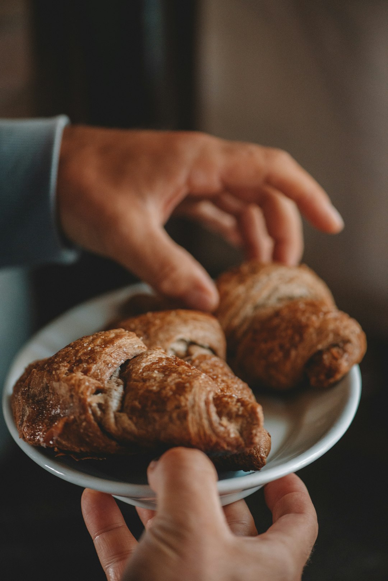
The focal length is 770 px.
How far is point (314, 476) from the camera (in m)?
0.360
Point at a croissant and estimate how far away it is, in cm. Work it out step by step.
Location: (128, 402)
Opposite edges: (14, 388), (262, 418)
Apparent span = sqrt((262 - 14)**2 + (418 - 388)**2) = 250 px
Actual span ~ 11.0 cm
Distance = focal length * actual span / apparent span = 770 * 11.0 / 250 = 33.9 cm
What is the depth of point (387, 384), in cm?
48.6
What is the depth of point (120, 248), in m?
0.501
